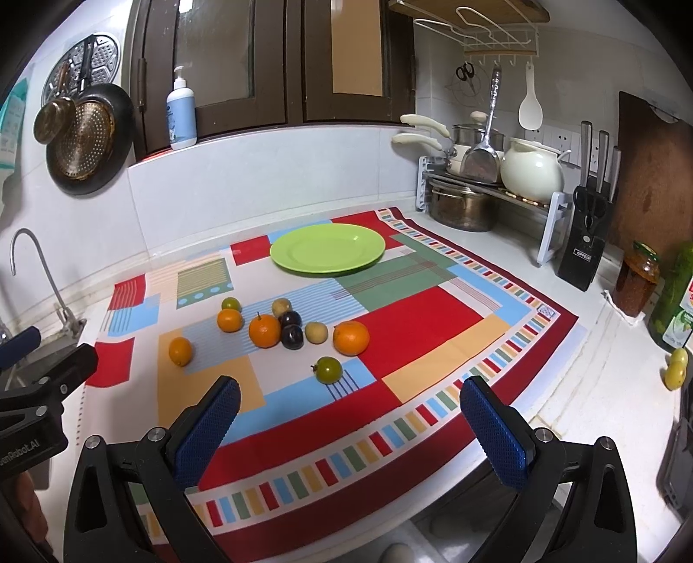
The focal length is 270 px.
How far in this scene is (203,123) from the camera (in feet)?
1.357

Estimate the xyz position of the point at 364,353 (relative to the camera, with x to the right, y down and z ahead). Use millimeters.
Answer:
(15, 62, 292)

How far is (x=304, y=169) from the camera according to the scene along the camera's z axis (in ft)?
1.741

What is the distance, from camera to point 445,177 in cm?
57.7

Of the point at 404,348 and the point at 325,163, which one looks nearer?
the point at 404,348

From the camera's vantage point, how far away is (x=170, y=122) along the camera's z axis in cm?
34.0

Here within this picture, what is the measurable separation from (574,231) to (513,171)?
176 millimetres

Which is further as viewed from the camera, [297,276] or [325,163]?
[325,163]

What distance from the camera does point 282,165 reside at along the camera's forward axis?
502mm

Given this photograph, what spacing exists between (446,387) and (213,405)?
9.00 inches

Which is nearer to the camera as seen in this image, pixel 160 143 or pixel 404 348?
pixel 404 348

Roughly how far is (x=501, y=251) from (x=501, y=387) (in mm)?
380

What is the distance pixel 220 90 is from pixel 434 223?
0.613 meters

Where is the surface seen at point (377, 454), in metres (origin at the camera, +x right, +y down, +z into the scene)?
(0.023, 0.131, 0.194)

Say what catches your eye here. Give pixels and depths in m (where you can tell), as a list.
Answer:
- bottle (675,298)
- knife block (584,256)
- empty green plate (327,249): 0.503 m
- jar (639,285)

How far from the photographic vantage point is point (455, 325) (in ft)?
1.070

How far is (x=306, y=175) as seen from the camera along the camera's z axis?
53.9 cm

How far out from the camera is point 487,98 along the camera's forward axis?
47.5 cm
